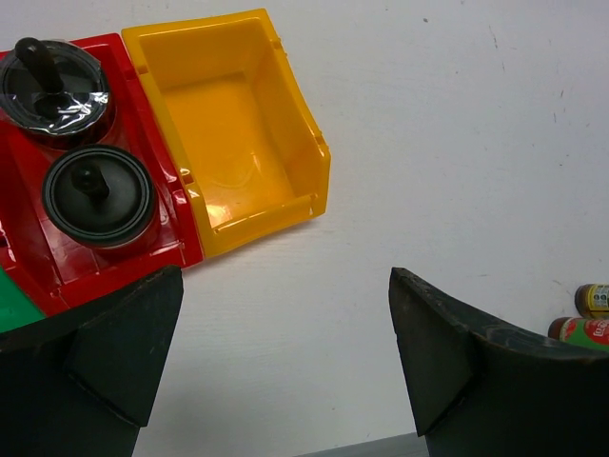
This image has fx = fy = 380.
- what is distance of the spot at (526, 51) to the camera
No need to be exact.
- 52 centimetres
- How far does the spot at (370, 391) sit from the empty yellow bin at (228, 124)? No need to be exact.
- 30 centimetres
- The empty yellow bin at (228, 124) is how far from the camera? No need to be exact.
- 37 centimetres
